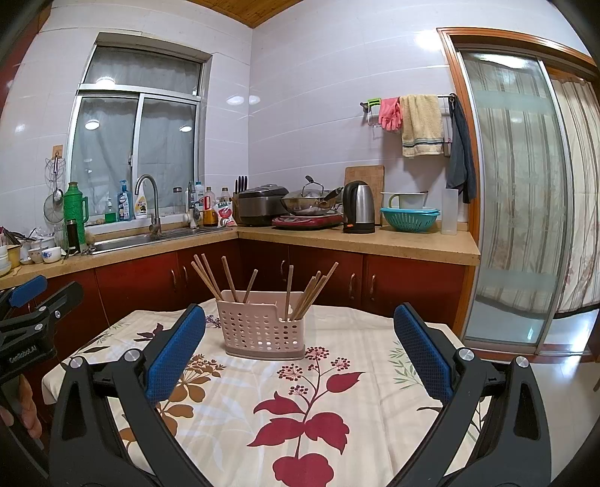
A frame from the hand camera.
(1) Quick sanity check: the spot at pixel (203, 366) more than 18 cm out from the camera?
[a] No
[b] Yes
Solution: [b] Yes
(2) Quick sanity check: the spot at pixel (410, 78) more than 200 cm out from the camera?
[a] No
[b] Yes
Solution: [a] No
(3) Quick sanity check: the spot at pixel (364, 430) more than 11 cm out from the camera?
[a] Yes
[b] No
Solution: [a] Yes
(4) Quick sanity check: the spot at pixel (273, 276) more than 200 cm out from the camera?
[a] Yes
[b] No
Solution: [b] No
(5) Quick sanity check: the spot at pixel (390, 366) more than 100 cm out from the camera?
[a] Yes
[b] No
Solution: [b] No
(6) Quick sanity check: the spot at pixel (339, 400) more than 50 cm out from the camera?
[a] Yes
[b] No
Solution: [b] No
